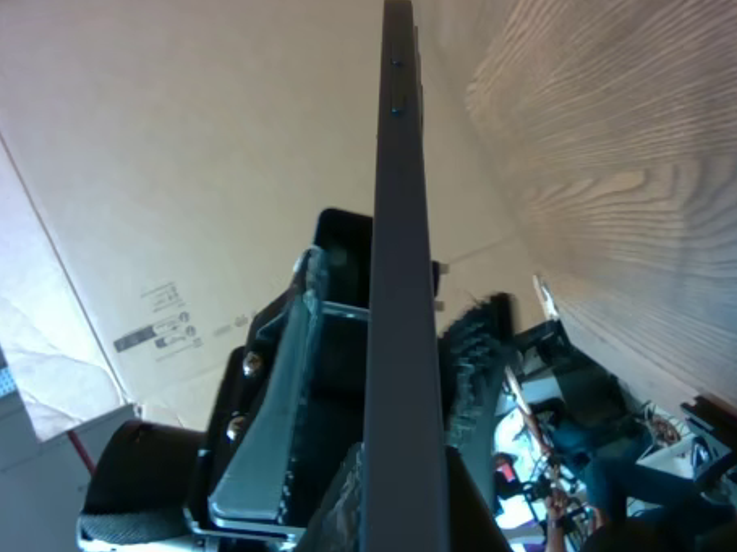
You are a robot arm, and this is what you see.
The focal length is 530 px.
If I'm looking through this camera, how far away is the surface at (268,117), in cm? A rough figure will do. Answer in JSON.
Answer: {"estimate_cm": 81}
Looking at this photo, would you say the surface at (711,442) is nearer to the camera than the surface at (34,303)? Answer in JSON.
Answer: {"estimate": true}
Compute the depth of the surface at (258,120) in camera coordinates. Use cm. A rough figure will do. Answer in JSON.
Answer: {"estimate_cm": 81}
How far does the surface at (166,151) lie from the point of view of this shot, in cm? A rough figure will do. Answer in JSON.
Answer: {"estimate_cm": 82}
